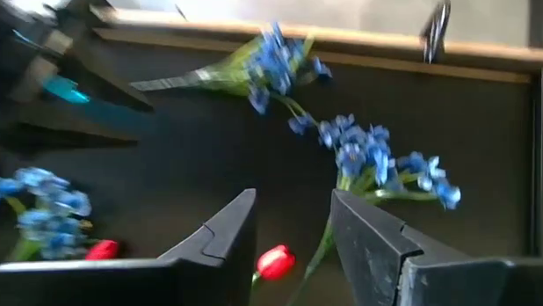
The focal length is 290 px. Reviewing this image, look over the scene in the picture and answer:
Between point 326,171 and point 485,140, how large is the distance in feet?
0.731

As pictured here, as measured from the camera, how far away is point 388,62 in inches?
17.07

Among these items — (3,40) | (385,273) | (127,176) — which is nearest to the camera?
(385,273)

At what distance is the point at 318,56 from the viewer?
1.486 feet

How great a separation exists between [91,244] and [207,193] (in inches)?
7.80

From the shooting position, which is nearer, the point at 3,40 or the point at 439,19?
the point at 3,40

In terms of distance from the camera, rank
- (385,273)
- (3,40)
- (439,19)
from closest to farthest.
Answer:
1. (385,273)
2. (3,40)
3. (439,19)

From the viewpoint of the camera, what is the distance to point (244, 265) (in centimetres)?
7.6

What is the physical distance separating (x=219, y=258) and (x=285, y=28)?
0.466 meters

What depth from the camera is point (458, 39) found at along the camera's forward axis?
0.418 metres

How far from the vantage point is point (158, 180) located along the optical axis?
0.446 m

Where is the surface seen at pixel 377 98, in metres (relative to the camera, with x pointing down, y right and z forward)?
(-0.081, 0.159, 0.426)

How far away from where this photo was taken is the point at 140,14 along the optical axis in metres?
0.516

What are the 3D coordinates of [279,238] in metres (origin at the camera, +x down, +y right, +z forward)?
(0.120, 0.012, 0.399)

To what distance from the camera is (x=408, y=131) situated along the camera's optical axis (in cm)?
40.8

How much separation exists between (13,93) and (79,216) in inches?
11.53

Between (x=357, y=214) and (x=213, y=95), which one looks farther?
(x=213, y=95)

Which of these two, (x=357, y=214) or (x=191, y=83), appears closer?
(x=357, y=214)

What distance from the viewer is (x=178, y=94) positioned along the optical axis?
0.477m

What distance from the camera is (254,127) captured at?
0.443 metres

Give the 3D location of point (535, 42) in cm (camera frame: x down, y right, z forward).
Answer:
(-15.7, 37.5, 39.9)

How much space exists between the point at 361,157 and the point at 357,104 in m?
0.103

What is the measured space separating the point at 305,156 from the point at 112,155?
12.46 inches
